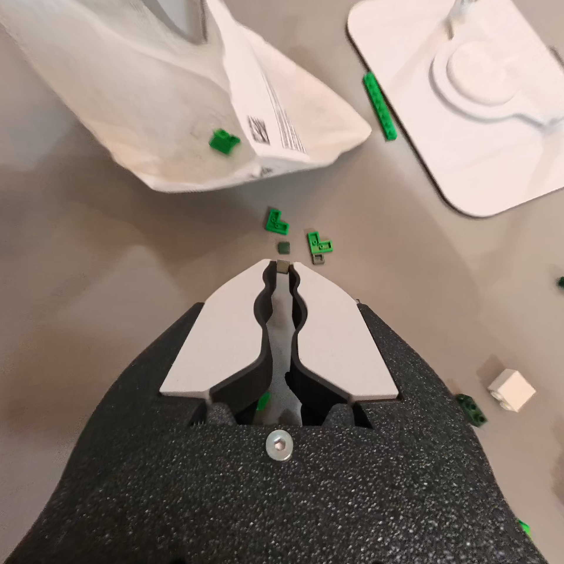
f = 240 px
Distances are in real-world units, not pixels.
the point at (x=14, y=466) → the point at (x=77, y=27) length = 0.236 m
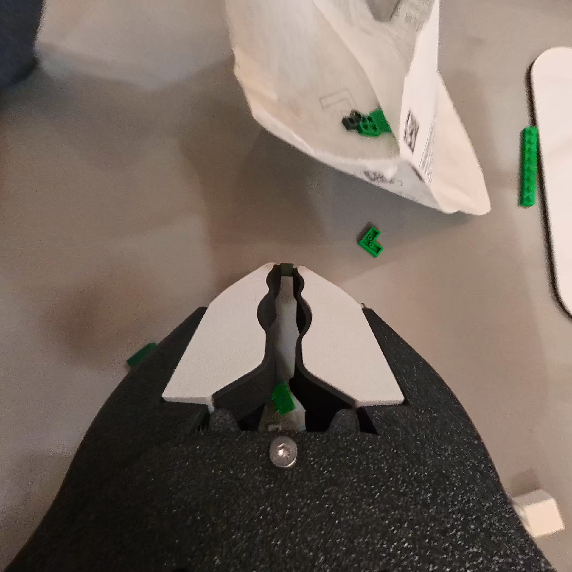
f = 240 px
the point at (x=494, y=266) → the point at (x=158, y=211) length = 0.238 m
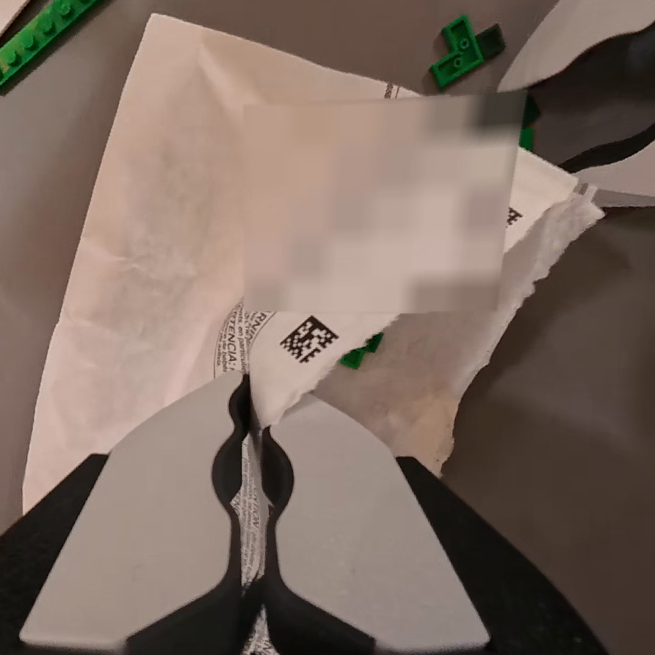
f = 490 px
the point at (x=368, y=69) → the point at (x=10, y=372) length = 0.176 m
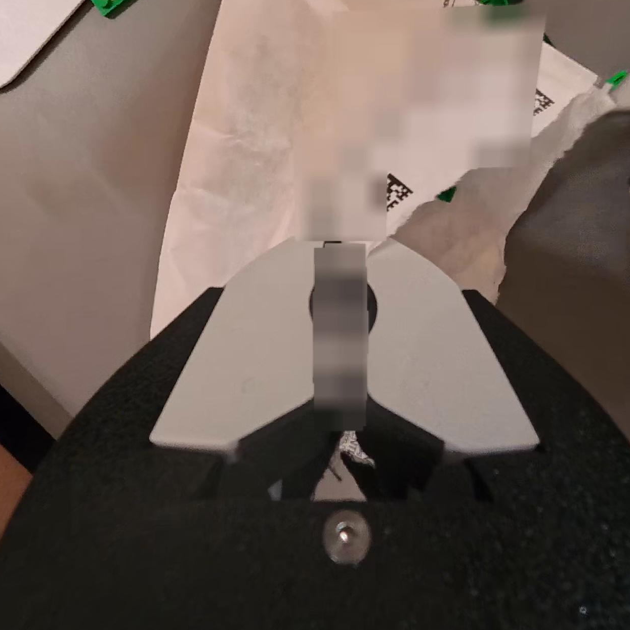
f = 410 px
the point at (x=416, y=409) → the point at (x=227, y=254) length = 0.134 m
